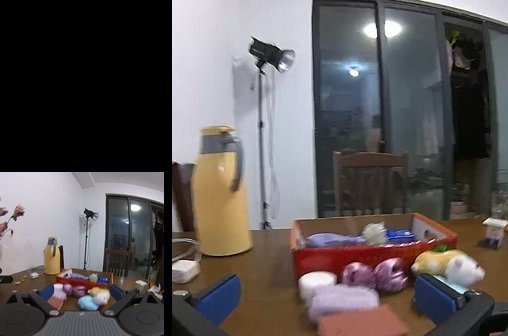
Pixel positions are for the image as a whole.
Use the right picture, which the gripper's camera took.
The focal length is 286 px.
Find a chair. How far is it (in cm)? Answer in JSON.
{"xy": [370, 185], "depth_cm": 158.9}
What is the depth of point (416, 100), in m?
2.271
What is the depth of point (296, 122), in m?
2.092
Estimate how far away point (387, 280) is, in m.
0.464
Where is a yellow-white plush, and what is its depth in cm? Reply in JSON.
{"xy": [448, 263], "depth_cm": 45.4}
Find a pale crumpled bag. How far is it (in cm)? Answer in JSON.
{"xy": [373, 232], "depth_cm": 68.1}
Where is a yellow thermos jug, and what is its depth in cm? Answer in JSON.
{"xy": [221, 192], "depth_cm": 63.1}
